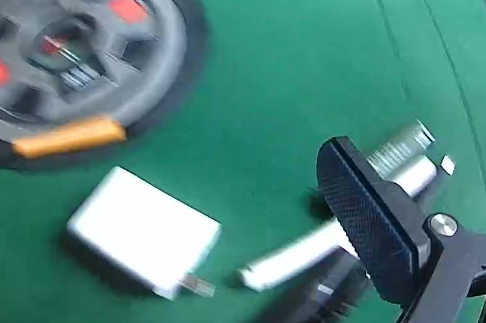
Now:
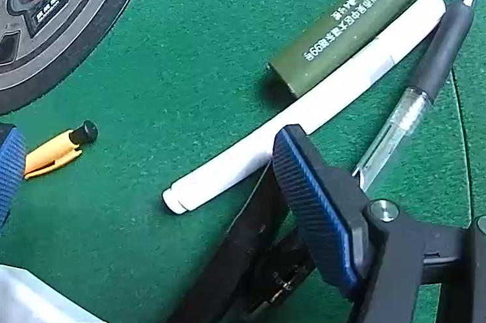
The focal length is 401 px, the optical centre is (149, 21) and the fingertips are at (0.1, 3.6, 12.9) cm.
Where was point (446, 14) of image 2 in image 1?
[433, 174]
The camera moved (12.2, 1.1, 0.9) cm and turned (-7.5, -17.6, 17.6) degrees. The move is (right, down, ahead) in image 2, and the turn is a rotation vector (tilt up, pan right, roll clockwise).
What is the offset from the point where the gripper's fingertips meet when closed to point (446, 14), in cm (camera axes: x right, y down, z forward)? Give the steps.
Same point in image 1: (433, 174)
Lens distortion: too large to triangulate
Estimated depth ≈ 11.1 cm
Right of the camera ≈ 10.3 cm
Down from the camera ≈ -0.2 cm
Offset = (right, down, depth) - fingertips = (10.3, -0.2, 11.1) - (0.1, 3.6, 12.9) = (10.2, -3.8, -1.8) cm
Between the fingers? no
